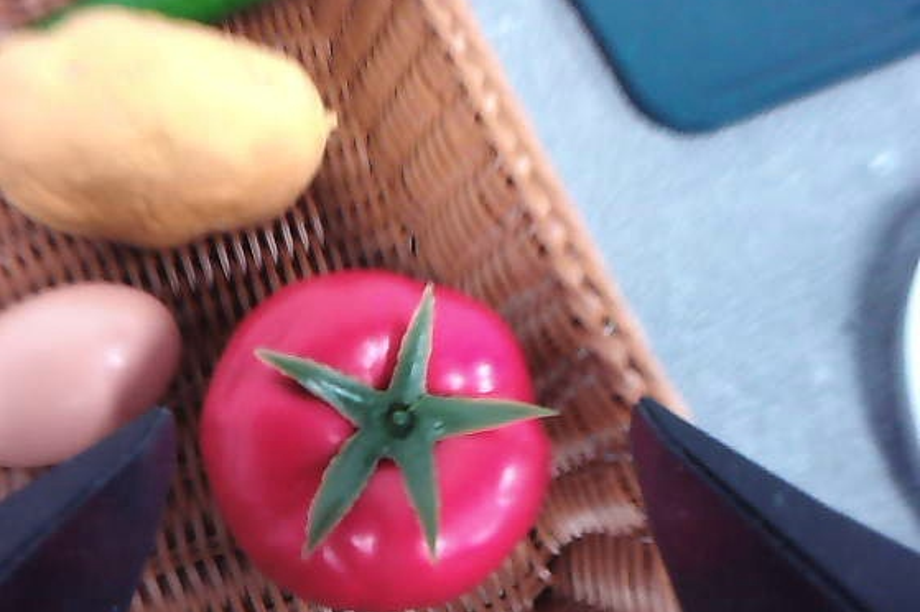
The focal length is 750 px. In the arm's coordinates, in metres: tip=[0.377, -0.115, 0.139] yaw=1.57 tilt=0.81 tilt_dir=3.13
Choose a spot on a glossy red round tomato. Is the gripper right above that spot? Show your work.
Glossy red round tomato: pixel (379, 441)
Where the gripper would land: (410, 458)
Offset right in the picture ~ -0.006 m
Offset up in the picture ~ 0.003 m
Picture right, in the arm's axes = (cos(yaw), sin(yaw)) = (cos(1.57), sin(1.57)) = (0.001, 1.000)
Picture up, in the arm's axes = (-sin(yaw), cos(yaw)) = (-1.000, 0.001)
Move = offset right * picture right + offset up * picture up = -0.006 * (0.001, 1.000) + 0.003 * (-1.000, 0.001) = (-0.003, -0.006) m
Goal = tip + move = (0.377, -0.115) + (-0.003, -0.006) = (0.374, -0.121) m
Distance to move = sqrt((-0.003)**2 + (-0.006)**2) = 0.007 m
Lined up (within 0.02 m)? 0.007 < 0.02, so yes
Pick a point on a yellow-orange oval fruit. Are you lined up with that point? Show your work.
Yellow-orange oval fruit: pixel (145, 124)
Where the gripper would land: (410, 458)
Offset right in the picture ~ -0.067 m
Offset up in the picture ~ 0.085 m
Picture right, in the arm's axes = (cos(yaw), sin(yaw)) = (cos(1.57), sin(1.57)) = (0.001, 1.000)
Picture up, in the arm's axes = (-sin(yaw), cos(yaw)) = (-1.000, 0.001)
Move = offset right * picture right + offset up * picture up = -0.067 * (0.001, 1.000) + 0.085 * (-1.000, 0.001) = (-0.085, -0.067) m
Goal = tip + move = (0.377, -0.115) + (-0.085, -0.067) = (0.292, -0.182) m
Distance to move = sqrt((-0.085)**2 + (-0.067)**2) = 0.108 m
Lined up (within 0.02 m)? 0.108 >= 0.02, so no
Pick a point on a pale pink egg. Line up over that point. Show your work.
Pale pink egg: pixel (56, 372)
Where the gripper would land: (410, 458)
Offset right in the picture ~ -0.088 m
Offset up in the picture ~ 0.026 m
Picture right, in the arm's axes = (cos(yaw), sin(yaw)) = (cos(1.57), sin(1.57)) = (0.001, 1.000)
Picture up, in the arm's axes = (-sin(yaw), cos(yaw)) = (-1.000, 0.001)
Move = offset right * picture right + offset up * picture up = -0.088 * (0.001, 1.000) + 0.026 * (-1.000, 0.001) = (-0.026, -0.088) m
Goal = tip + move = (0.377, -0.115) + (-0.026, -0.088) = (0.351, -0.203) m
Distance to move = sqrt((-0.026)**2 + (-0.088)**2) = 0.092 m
Already lined up (within 0.02 m)? 0.092 >= 0.02, so no
